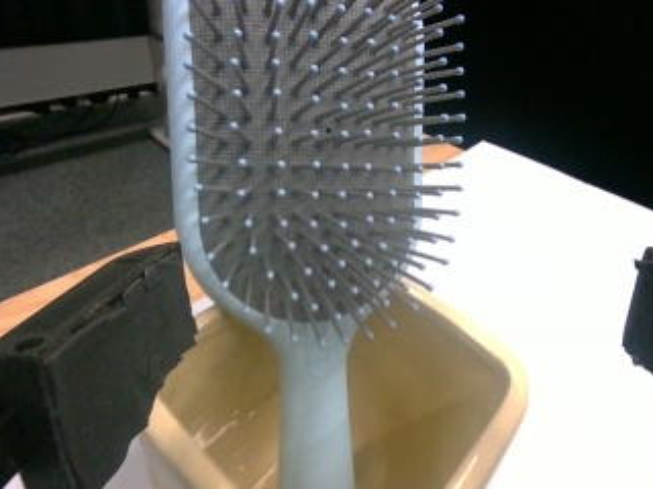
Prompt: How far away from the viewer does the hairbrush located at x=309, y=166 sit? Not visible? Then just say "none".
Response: 94 mm

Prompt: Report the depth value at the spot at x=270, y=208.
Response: 95 mm

